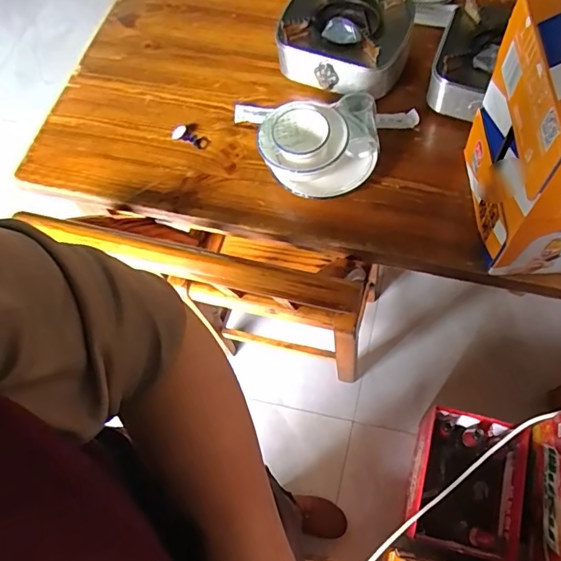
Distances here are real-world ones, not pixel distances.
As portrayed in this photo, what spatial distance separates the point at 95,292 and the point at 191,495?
0.132 meters

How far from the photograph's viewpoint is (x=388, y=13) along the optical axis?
0.734 meters

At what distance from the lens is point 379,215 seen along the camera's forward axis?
25.17 inches

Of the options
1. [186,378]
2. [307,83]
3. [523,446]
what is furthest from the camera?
[523,446]

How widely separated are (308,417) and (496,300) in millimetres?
656

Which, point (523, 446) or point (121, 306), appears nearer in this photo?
point (121, 306)

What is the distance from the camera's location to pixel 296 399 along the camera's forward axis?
1.342 meters

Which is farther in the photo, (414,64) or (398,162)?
(414,64)

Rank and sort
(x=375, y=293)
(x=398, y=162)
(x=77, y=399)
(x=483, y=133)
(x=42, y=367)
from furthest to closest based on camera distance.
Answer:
(x=375, y=293) > (x=398, y=162) > (x=483, y=133) > (x=77, y=399) > (x=42, y=367)

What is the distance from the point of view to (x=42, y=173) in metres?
0.745

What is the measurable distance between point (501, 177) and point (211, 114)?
1.476ft

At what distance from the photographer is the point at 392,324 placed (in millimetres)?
1325

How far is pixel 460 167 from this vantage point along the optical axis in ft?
2.174

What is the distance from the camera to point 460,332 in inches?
48.40

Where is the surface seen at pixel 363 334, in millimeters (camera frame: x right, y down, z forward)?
(245, 158, 1320)

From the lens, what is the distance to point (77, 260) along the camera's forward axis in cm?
26.9

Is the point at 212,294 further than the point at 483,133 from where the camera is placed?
Yes

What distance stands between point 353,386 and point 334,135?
0.827 metres

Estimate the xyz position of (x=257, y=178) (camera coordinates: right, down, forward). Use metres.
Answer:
(-0.029, -0.144, 0.691)

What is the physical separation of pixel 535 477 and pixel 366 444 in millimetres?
423

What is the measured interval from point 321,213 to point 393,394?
0.767m

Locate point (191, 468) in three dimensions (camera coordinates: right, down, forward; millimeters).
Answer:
(-54, 117, 287)

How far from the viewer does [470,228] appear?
0.606 m
